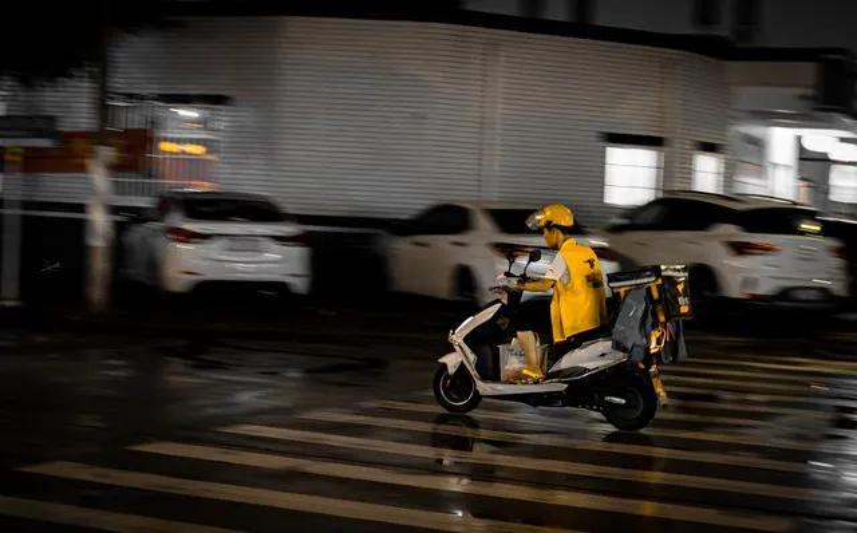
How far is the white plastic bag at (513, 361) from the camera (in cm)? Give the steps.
Opposite edges: (512, 338), (514, 377)
Real size ≈ 29.9 cm
Size in pixels = √((514 - 512)² + (377 - 338)²) = 39 px
Focal length ≈ 1440 px
Distance from the camera = focal length × real size / size in pixels = 1440 × 29.9 / 39 = 1104.0 cm
